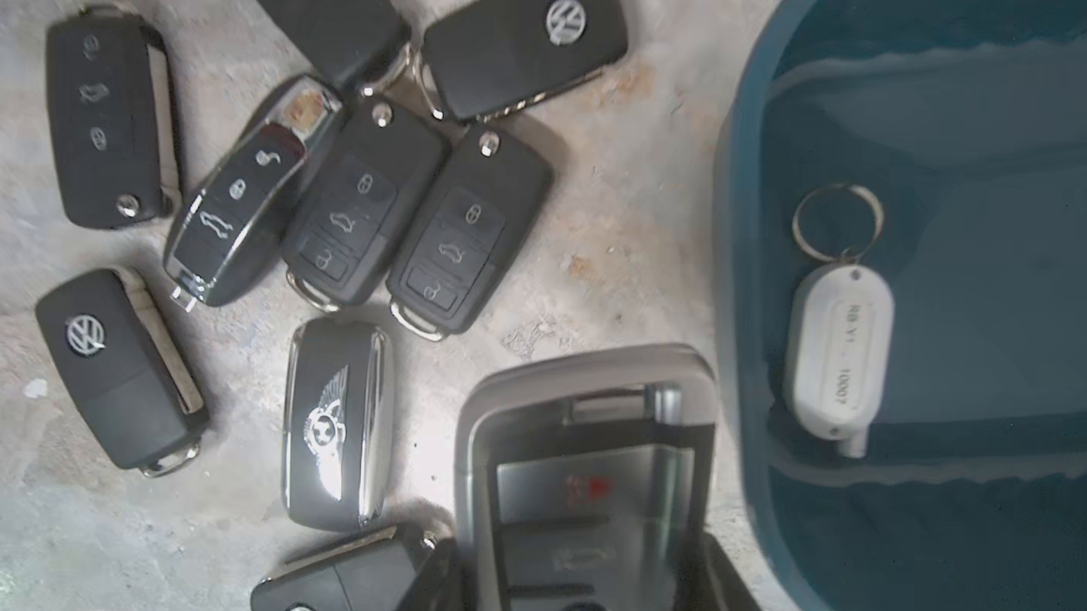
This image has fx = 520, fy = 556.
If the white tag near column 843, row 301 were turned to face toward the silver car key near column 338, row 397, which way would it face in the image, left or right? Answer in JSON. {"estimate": "left"}
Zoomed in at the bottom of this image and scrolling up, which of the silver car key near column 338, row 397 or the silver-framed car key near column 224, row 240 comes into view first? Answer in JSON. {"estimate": "the silver car key"}
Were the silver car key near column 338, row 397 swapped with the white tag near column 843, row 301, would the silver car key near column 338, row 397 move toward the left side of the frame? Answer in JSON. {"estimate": "no"}
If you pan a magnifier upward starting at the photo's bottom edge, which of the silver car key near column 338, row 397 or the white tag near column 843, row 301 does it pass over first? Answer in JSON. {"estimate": "the silver car key"}
